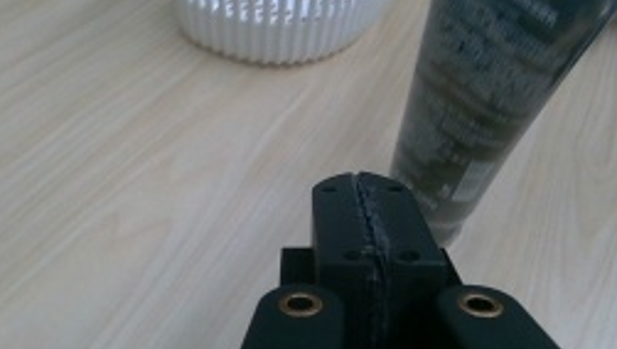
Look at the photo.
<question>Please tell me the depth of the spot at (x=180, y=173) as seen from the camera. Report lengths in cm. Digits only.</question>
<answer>25.0</answer>
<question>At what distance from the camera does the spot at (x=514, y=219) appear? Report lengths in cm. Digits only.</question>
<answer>25.2</answer>
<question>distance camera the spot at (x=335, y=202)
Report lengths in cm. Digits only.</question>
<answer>10.3</answer>
